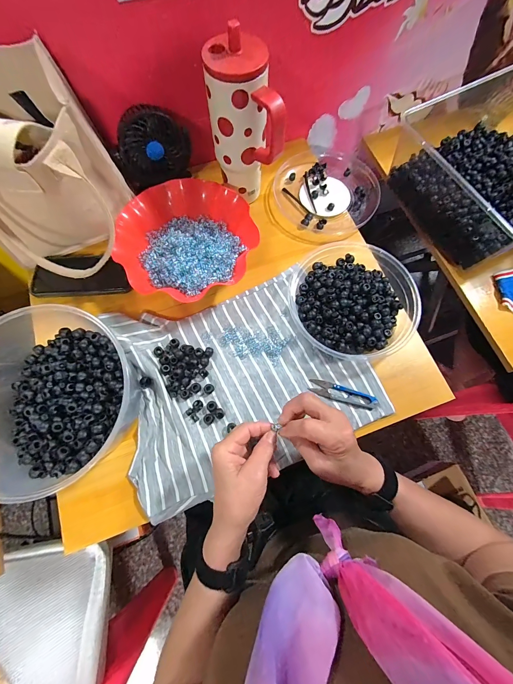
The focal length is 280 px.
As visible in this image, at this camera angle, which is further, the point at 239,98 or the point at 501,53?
the point at 501,53

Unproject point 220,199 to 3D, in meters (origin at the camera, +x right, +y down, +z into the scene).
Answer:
(-0.062, -0.249, 0.491)

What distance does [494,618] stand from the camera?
0.673ft

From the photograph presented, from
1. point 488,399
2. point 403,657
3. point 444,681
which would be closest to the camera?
point 444,681

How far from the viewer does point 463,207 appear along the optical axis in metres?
0.50

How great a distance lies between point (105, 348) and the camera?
1.303 ft

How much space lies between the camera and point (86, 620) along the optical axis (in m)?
0.50

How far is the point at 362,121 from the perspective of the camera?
2.042 feet

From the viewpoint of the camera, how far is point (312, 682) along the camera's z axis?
0.19 metres

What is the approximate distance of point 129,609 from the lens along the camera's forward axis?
0.61m

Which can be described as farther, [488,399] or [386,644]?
[488,399]

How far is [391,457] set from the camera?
939 mm

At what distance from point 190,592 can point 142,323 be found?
1.196 feet

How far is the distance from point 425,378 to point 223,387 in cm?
32.6

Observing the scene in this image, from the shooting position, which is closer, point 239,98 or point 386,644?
point 386,644

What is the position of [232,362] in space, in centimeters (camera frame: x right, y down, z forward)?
(-3.8, 3.2, 44.8)

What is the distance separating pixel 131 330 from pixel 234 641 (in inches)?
15.76

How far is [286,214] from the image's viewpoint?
0.54 m

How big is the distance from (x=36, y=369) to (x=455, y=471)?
966 mm

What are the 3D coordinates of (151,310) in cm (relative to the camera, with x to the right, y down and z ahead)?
(-18.0, -5.4, 48.1)

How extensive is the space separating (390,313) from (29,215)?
1.795 ft

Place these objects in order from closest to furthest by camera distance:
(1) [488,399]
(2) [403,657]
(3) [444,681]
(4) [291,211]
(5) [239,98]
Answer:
1. (3) [444,681]
2. (2) [403,657]
3. (5) [239,98]
4. (4) [291,211]
5. (1) [488,399]

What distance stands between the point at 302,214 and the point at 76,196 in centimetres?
37.1
